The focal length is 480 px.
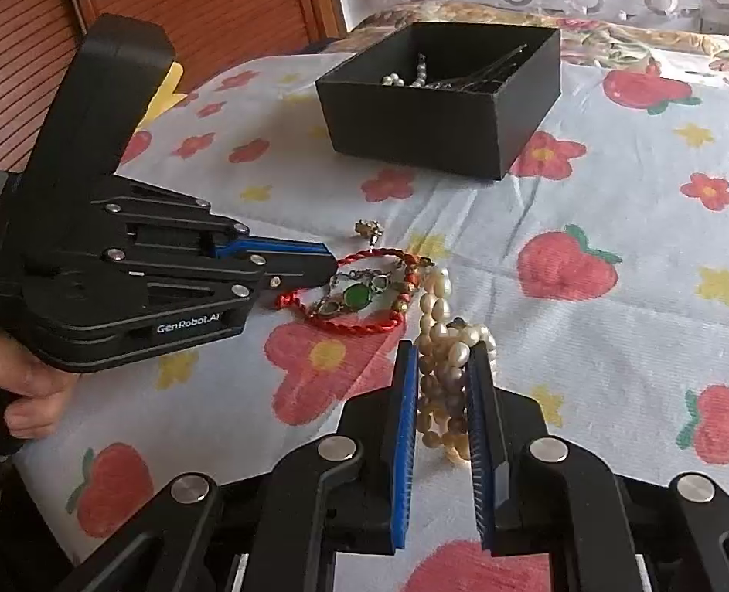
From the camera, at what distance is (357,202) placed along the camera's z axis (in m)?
0.282

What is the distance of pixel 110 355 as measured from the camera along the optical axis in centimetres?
13.8

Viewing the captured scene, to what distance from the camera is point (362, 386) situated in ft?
0.641

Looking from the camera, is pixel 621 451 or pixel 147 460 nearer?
pixel 621 451

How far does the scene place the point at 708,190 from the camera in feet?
0.707

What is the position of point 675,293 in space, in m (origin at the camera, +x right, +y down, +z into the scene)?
(0.138, 0.002, 0.181)

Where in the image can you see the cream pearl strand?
(439,329)

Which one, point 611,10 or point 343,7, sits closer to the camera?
point 611,10

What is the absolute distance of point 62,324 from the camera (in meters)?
0.123

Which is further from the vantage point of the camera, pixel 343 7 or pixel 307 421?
pixel 343 7

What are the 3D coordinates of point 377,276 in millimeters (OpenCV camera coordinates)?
(6, -10, 235)

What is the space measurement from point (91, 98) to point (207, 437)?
0.470 ft

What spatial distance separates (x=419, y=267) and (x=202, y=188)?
0.200m

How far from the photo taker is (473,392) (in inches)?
3.69

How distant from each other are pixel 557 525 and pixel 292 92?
44.8 cm

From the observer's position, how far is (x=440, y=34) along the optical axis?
1.097ft

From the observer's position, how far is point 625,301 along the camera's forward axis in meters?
0.187

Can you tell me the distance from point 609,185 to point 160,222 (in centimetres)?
23.6
